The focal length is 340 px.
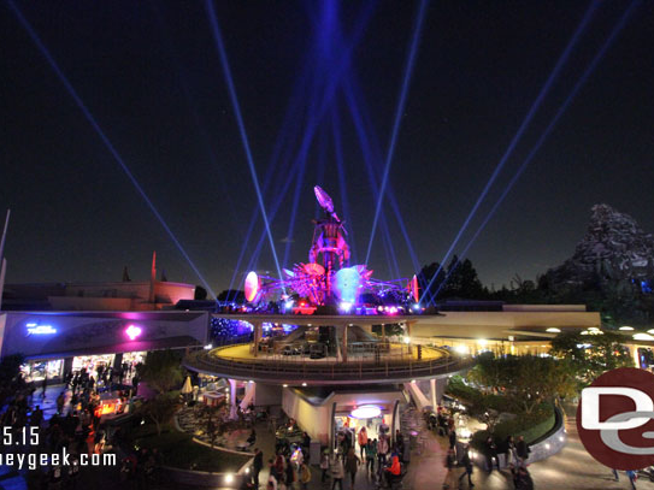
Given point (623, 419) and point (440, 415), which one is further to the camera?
point (440, 415)

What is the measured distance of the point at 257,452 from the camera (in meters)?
17.0

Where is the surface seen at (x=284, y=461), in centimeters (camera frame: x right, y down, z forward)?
(-209, 1077, 1671)

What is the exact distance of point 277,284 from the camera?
106 ft

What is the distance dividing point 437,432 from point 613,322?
59.1 m

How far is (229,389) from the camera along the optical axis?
32.9 m

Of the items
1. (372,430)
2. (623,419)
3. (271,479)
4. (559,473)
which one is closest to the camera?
(623,419)

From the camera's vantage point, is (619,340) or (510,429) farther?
(619,340)

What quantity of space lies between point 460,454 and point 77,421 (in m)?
23.6

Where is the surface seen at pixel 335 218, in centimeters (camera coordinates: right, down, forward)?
(78, -241, 3187)

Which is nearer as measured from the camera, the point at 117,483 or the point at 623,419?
the point at 623,419

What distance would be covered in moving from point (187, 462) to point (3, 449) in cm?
998

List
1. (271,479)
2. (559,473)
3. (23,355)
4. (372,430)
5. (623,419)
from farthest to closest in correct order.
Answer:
(23,355), (372,430), (559,473), (271,479), (623,419)

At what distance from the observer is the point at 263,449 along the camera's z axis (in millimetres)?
21333

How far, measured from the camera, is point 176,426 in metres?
24.2

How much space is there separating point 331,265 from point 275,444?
1497cm

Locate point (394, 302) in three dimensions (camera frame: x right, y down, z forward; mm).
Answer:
(6179, 5391, 31101)

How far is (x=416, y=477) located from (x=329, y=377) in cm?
687

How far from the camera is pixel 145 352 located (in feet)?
148

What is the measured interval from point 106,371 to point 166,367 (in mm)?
17677

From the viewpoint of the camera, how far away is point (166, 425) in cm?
2326

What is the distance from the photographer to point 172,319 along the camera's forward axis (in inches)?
1920

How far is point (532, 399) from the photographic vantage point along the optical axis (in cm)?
2367
